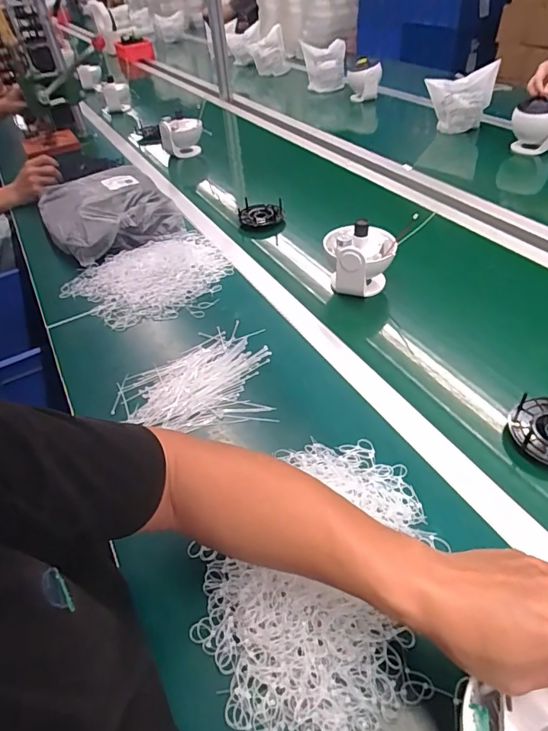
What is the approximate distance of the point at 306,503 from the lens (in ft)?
1.142

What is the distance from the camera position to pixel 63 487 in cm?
28.6

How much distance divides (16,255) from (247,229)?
0.734 m

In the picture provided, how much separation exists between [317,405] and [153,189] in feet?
2.148

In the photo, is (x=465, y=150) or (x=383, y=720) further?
(x=465, y=150)

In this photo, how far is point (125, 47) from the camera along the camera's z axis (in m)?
2.128

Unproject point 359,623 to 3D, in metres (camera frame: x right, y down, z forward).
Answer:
(0.073, 0.220, 0.389)

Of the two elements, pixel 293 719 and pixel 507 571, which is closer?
pixel 507 571

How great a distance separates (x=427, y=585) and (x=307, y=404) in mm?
317

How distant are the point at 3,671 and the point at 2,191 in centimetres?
111.8

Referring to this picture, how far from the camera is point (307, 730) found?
34.9 cm

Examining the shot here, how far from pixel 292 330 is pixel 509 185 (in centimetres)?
87.9

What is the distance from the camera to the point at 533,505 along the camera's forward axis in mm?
504

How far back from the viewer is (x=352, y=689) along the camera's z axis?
1.188ft

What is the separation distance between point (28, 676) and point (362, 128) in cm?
185.0

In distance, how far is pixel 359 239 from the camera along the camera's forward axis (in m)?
0.721

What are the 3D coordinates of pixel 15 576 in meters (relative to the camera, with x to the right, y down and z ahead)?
(-0.135, 0.111, 0.239)

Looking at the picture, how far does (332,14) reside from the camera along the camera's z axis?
6.085ft

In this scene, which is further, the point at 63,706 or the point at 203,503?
the point at 203,503

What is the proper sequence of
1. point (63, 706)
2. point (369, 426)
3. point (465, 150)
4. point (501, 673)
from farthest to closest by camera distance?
point (465, 150)
point (369, 426)
point (501, 673)
point (63, 706)

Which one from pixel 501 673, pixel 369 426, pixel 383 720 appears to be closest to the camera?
pixel 501 673

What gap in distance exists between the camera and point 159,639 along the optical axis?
15.97 inches

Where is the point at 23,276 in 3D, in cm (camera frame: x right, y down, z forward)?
(-65.3, -23.1, 118.6)
